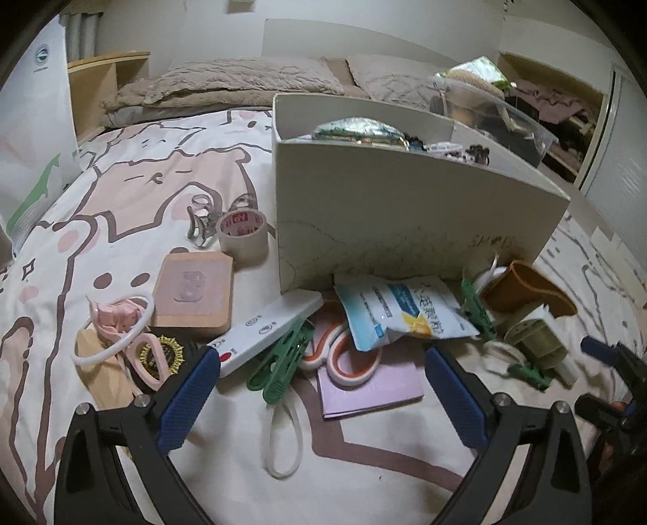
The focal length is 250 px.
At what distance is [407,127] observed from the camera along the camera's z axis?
333mm

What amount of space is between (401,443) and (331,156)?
0.163 metres

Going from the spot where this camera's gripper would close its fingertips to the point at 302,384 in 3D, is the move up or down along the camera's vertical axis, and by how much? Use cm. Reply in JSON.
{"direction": "down", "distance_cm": 3.1}

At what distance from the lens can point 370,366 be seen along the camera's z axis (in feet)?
0.462

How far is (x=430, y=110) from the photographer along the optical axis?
556 millimetres

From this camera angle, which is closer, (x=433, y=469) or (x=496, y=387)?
(x=433, y=469)

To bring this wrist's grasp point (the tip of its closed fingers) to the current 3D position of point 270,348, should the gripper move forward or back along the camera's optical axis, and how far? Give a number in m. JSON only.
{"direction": "forward", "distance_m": 0.022}

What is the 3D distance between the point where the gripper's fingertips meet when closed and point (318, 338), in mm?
24

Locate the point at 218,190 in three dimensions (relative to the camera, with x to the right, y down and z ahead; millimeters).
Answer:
(-131, -111, 286)

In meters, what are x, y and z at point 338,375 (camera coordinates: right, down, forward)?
(0.010, 0.058, 0.137)

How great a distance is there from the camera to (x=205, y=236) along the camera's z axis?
0.216 metres

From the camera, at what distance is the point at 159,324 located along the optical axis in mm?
140

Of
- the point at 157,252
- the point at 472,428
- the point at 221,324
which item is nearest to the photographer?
the point at 472,428

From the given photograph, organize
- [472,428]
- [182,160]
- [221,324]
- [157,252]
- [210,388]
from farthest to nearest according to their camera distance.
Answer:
[182,160]
[157,252]
[221,324]
[210,388]
[472,428]

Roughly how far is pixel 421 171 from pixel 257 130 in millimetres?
470

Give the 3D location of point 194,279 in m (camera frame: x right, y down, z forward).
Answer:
(-0.096, 0.002, 0.172)

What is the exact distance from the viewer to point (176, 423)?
0.207ft

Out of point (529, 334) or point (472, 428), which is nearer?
point (472, 428)

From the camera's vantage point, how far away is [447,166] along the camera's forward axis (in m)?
0.124

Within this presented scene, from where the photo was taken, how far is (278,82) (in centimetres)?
61.5

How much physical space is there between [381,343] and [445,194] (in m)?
0.102

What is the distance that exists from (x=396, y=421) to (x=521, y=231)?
0.664 feet

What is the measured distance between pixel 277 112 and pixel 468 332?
0.348 metres

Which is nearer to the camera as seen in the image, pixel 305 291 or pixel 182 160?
pixel 305 291

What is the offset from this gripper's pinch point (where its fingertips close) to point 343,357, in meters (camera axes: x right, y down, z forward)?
(0.014, 0.015, 0.015)

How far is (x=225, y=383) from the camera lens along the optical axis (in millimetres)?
134

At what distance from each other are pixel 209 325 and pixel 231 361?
0.033 metres
